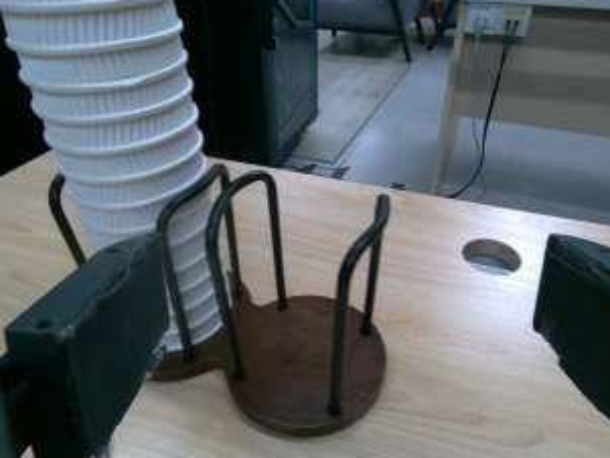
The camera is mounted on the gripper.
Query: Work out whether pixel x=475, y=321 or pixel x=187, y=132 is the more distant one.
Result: Checking pixel x=475, y=321 against pixel x=187, y=132, the farther from the camera turns out to be pixel x=475, y=321.
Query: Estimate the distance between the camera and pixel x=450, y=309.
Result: The camera depth at pixel x=450, y=309 is 337 mm.
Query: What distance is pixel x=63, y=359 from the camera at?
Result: Looking through the camera, pixel x=63, y=359 is about 62 mm away.
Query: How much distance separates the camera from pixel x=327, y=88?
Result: Pixel x=327, y=88 is at a depth of 2674 mm.
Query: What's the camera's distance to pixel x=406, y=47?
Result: Pixel x=406, y=47 lies at roughly 3126 mm from the camera.
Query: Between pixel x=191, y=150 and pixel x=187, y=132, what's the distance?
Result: Pixel x=191, y=150 and pixel x=187, y=132 are 10 mm apart.
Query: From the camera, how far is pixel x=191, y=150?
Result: Pixel x=191, y=150 appears at a camera distance of 240 mm.
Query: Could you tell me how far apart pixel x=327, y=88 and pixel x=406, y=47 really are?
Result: Between pixel x=327, y=88 and pixel x=406, y=47, the distance is 862 mm.
